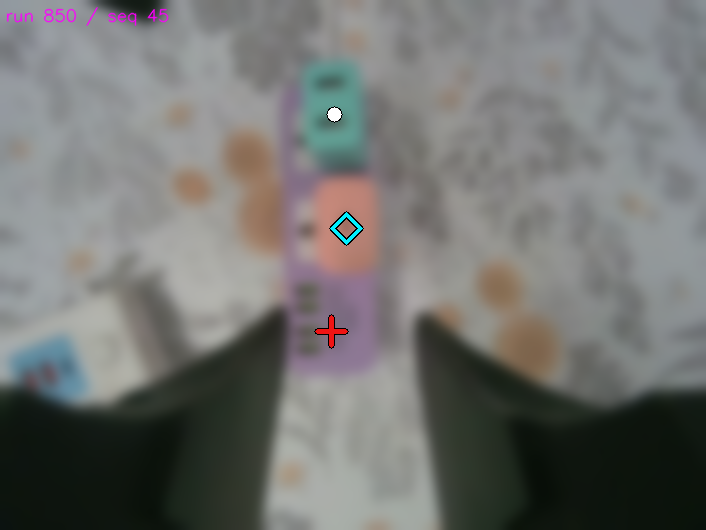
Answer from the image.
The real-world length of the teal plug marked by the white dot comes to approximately 0.048 meters.
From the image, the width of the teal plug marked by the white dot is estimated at 0.028 meters.
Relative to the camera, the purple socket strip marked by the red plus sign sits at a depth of 0.233 meters.
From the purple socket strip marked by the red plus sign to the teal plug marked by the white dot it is 0.111 meters.
